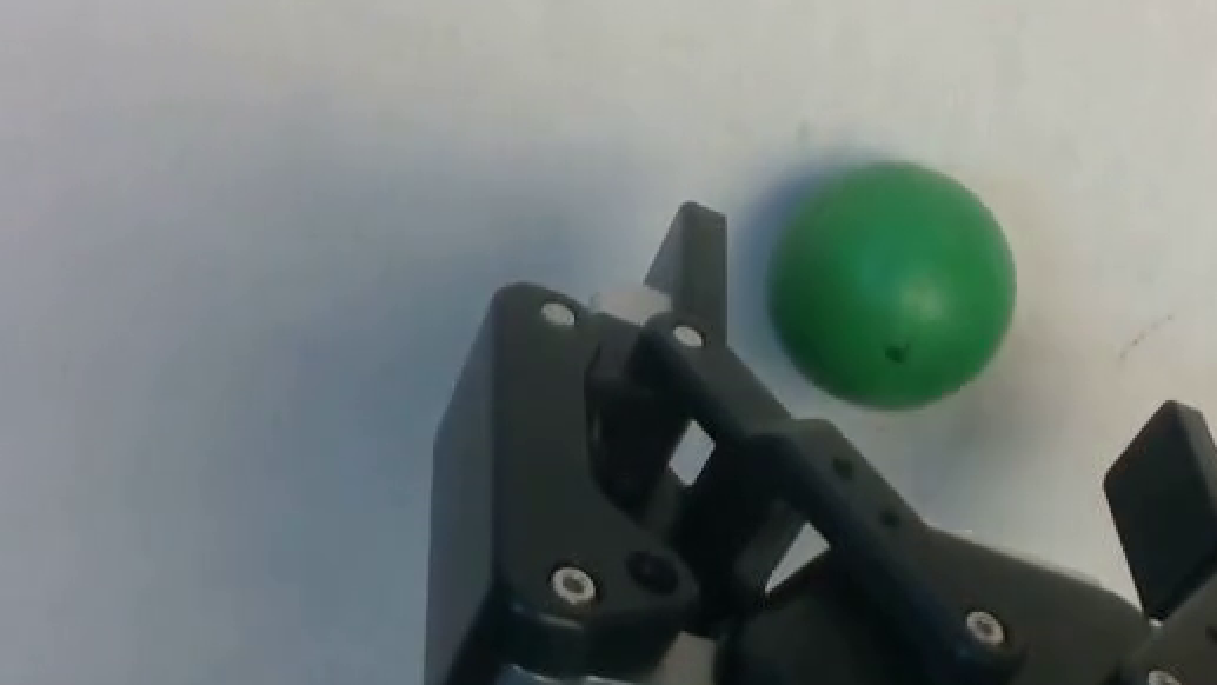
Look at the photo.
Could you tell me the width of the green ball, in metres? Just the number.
0.042
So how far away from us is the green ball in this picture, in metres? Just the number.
0.240
